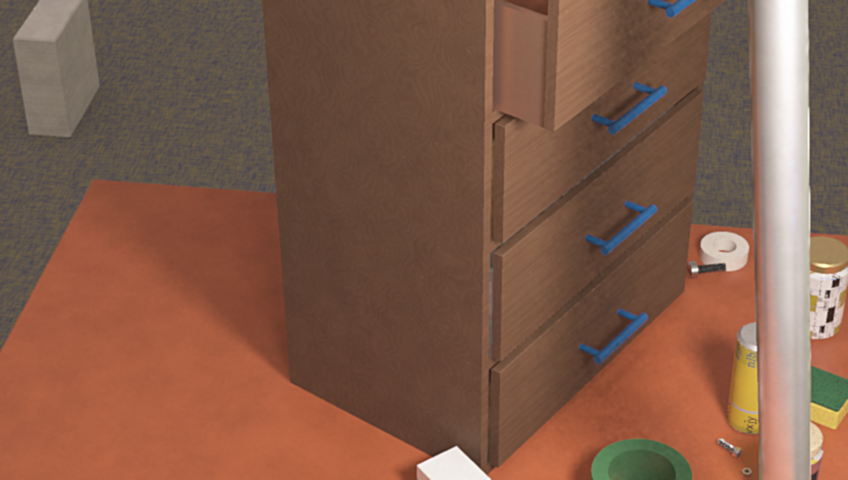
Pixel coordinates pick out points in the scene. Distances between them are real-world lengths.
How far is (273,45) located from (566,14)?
1.233 feet

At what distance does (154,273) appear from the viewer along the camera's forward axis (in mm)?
2315

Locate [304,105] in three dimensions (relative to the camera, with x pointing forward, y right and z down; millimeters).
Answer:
(1857, -129, -145)

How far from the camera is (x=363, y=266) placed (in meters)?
1.928

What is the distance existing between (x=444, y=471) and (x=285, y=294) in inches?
11.49

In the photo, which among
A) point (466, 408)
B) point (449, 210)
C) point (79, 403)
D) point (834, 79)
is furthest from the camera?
point (834, 79)

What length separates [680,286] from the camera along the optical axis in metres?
2.230

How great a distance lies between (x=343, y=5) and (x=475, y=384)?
45.0 cm

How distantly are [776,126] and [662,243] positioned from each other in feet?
2.182

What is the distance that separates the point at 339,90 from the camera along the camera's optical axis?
1.810m

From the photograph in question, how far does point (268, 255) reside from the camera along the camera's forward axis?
92.32 inches

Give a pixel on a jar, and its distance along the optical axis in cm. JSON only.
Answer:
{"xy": [827, 285], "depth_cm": 212.9}

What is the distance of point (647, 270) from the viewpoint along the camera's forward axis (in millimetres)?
2125

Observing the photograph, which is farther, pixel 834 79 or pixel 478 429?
pixel 834 79

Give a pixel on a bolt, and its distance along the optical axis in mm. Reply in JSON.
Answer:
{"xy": [703, 269], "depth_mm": 2286}

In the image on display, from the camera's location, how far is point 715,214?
3.860 metres

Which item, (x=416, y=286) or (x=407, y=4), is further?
(x=416, y=286)

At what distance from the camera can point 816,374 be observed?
2.080 metres

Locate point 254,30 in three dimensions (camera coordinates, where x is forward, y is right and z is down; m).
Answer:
(4.569, -0.450, -0.556)
